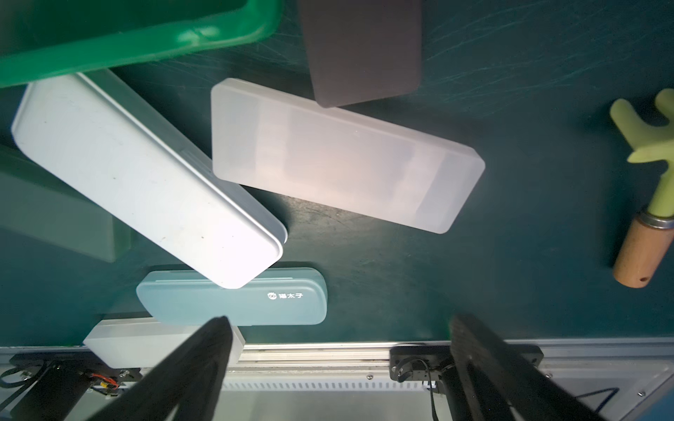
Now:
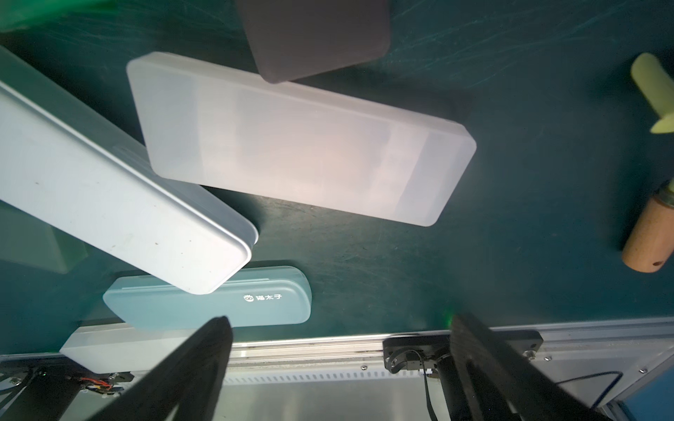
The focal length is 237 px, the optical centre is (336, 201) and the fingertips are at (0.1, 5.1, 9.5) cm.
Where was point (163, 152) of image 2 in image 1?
[224, 157]
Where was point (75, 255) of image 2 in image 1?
[122, 247]
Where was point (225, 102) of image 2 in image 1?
[282, 121]
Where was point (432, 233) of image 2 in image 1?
[442, 243]
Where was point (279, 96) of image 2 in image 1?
[328, 118]
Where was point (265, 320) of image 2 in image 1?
[283, 320]
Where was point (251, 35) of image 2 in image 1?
[313, 69]
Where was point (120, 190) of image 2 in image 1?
[181, 188]
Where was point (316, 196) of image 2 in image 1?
[346, 202]
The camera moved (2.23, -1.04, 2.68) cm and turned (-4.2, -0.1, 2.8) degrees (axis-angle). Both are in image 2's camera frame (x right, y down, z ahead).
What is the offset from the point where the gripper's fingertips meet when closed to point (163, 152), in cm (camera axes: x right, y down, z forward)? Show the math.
Match in image 1: (224, 157)
Lens distortion: small
With the camera's turn undone = (224, 157) rotated by (4.2, 0.1, -2.8) degrees = (220, 144)
Disparity in x = 220 - 163 = 57 px
Pixels from centre = 220 - 336 = -116 px
Depth = (focal length * move right - pixels from centre * move ahead) / disparity = (237 * 2.23 - (-116) * 2.68) / 57 = (528.51 - (-310.88)) / 57 = 839.39 / 57 = 14.7 cm
Right of the camera ≈ -10.8 cm
Down from the camera ≈ -2.8 cm
From the fingertips = (right, down, depth) - fingertips = (-10.8, -2.8, 14.7) - (0.1, 5.1, 9.5) = (-10.9, -7.9, 5.2) cm
Would the fingertips close on that exact spot? no
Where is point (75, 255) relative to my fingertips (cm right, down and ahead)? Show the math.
Match in image 1: (122, 247)
Lens distortion: small
With the camera's turn undone = (122, 247) rotated by (4.2, 0.1, -2.8) degrees = (128, 239)
Disparity in x = 128 - 75 = 53 px
Pixels from centre = 128 - 336 = -208 px
Depth = (focal length * move right - pixels from centre * move ahead) / disparity = (237 * 2.23 - (-208) * 2.68) / 53 = (528.51 - (-557.44)) / 53 = 1085.95 / 53 = 20.5 cm
Right of the camera ≈ -22.8 cm
Down from the camera ≈ 4.5 cm
From the fingertips = (right, down, depth) - fingertips = (-22.8, 4.5, 20.5) - (0.1, 5.1, 9.5) = (-22.9, -0.6, 11.0) cm
Would the fingertips close on that exact spot? no
